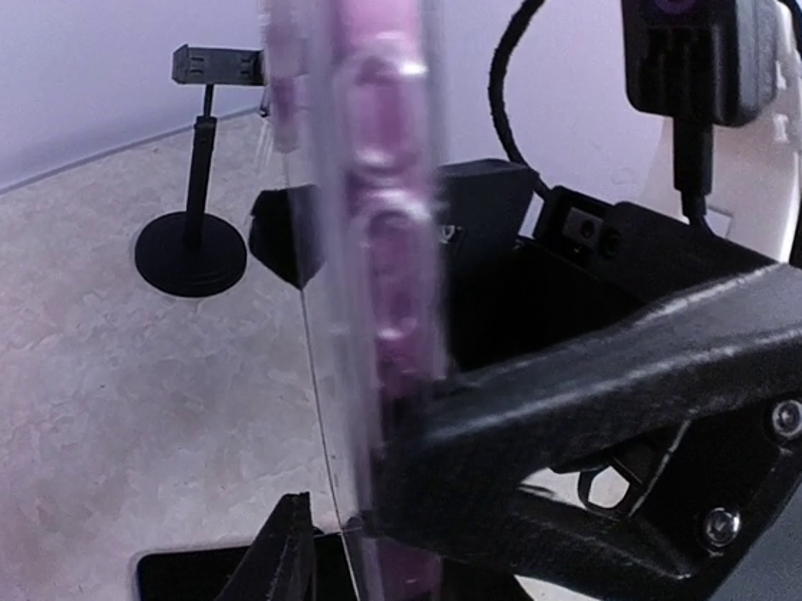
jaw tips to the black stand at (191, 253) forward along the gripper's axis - 36.6 cm
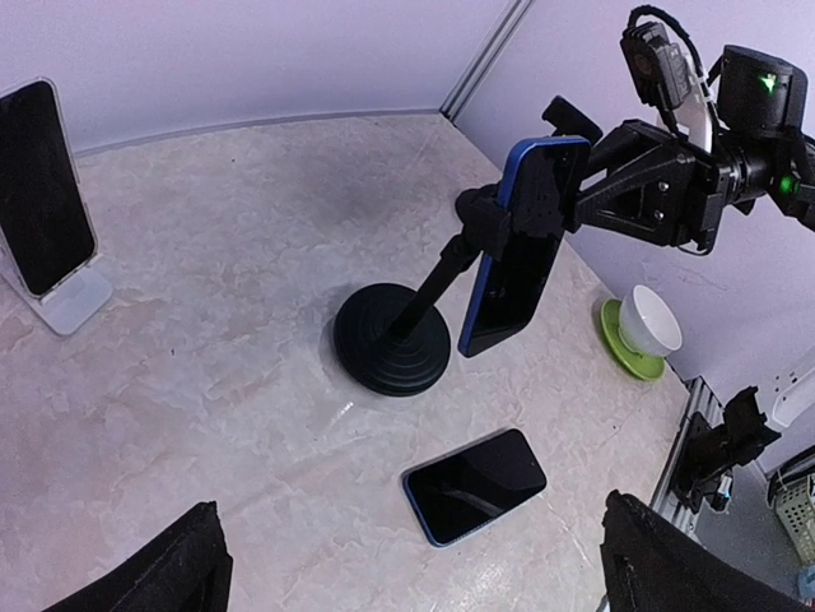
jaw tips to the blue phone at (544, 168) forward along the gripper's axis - 16.6 cm
